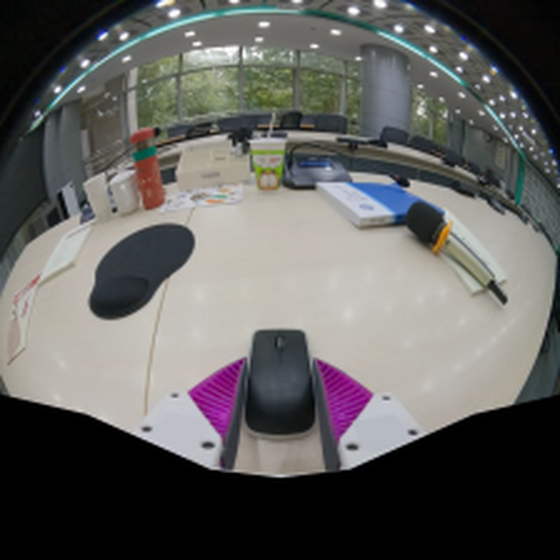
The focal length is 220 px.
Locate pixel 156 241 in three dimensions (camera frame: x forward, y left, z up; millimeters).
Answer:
(356, 230, 71)

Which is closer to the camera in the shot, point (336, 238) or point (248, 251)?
point (248, 251)

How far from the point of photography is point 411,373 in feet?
0.601

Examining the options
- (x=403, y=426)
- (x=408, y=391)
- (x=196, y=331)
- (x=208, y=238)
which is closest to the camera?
(x=403, y=426)

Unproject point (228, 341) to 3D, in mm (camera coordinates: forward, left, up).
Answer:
(219, 54, -65)

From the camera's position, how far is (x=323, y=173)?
0.552 m

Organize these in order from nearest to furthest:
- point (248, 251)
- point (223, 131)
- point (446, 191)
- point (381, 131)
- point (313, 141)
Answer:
point (248, 251), point (446, 191), point (313, 141), point (223, 131), point (381, 131)

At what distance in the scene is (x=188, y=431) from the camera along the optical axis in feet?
0.217

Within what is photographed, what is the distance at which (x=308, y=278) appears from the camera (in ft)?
0.950

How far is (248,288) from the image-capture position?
0.275m

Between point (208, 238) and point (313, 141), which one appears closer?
point (208, 238)

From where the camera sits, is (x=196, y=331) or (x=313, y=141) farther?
(x=313, y=141)

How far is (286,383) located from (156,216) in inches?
19.25

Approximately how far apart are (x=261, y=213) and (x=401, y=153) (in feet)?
6.237

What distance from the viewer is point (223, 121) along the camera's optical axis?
2049 mm

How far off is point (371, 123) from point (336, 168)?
3770 mm

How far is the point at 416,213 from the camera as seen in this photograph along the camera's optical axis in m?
0.341

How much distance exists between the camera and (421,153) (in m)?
1.922

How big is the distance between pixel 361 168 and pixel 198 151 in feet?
5.263

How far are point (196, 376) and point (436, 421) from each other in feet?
0.816

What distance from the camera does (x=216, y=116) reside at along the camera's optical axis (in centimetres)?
365.6

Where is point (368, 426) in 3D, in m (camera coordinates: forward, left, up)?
(0.071, -0.038, -0.062)
